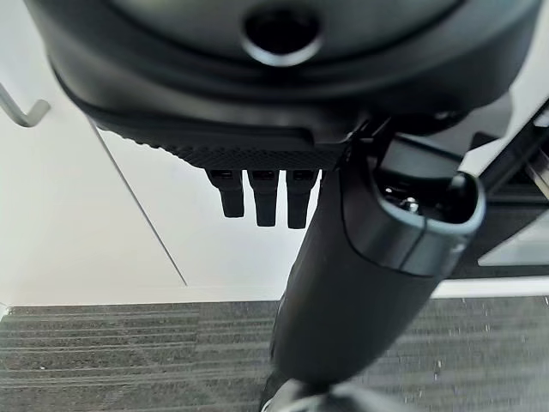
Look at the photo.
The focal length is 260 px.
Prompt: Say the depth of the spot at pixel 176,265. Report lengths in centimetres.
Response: 53.6

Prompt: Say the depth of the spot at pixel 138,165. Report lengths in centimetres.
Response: 30.7

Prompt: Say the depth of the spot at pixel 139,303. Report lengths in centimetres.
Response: 62.8

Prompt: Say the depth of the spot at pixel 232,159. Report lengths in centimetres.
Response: 7.6

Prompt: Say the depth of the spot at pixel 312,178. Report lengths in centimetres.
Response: 10.2

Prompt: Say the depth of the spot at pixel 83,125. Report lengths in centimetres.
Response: 25.7

